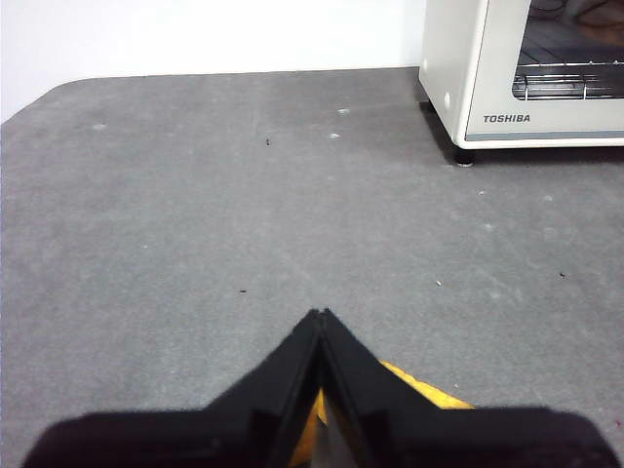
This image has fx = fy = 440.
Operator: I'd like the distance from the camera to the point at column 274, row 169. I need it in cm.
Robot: Somewhere near 44.8 cm.
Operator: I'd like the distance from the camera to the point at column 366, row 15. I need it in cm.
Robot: Somewhere near 68.5 cm.
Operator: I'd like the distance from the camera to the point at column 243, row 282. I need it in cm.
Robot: Somewhere near 31.1 cm.
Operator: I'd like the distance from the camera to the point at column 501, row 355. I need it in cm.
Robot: Somewhere near 25.5 cm.
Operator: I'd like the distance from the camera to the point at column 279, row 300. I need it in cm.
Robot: Somewhere near 29.6 cm.
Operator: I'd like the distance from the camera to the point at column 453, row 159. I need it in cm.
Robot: Somewhere near 45.2 cm.
